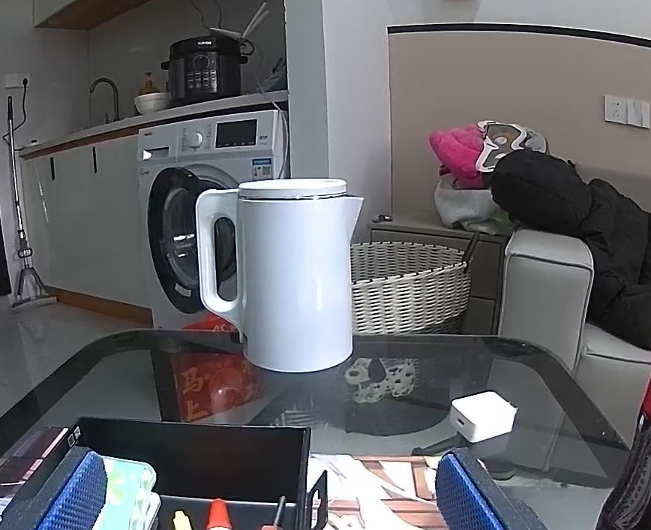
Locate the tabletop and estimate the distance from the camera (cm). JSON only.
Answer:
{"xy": [536, 383], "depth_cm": 51.7}

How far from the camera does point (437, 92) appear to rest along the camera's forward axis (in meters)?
1.608

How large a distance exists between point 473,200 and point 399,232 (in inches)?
9.91

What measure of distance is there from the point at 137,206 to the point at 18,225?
3.395 feet

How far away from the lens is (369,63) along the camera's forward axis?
1495 mm

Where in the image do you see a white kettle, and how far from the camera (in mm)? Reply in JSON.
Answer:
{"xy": [289, 278], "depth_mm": 529}

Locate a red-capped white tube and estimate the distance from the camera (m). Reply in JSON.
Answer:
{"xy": [215, 525], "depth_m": 0.265}

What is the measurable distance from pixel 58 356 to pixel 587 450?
180.7cm

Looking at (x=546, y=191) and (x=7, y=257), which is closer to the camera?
(x=546, y=191)

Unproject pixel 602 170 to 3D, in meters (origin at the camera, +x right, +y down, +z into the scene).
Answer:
(0.966, -0.357, 1.373)

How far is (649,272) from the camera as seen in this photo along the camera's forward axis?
925 millimetres

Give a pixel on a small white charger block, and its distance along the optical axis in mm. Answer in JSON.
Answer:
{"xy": [484, 417], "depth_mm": 404}

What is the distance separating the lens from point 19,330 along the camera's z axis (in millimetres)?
1848

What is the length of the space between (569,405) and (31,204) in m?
2.627

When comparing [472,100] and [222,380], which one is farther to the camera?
[472,100]

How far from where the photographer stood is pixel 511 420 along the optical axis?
411 millimetres

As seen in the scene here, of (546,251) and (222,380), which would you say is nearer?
(222,380)

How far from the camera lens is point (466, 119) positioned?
5.178ft

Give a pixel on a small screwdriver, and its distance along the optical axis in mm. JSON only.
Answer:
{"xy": [270, 529], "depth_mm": 255}

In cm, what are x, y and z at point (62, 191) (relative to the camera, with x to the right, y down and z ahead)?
(-129.5, -41.3, 202.4)

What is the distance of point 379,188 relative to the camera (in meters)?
1.657

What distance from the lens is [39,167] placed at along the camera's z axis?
2.090 m
